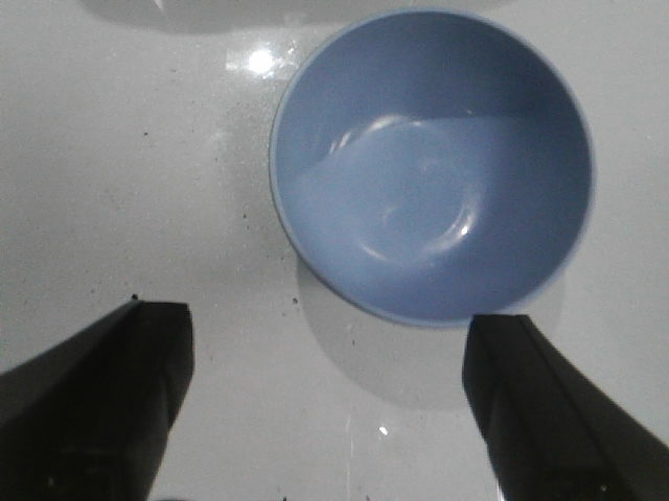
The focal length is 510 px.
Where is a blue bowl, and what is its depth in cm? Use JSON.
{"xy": [431, 162], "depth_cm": 26.7}
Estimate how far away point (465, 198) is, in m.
0.265
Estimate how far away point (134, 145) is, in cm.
27.0
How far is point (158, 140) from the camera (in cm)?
27.1
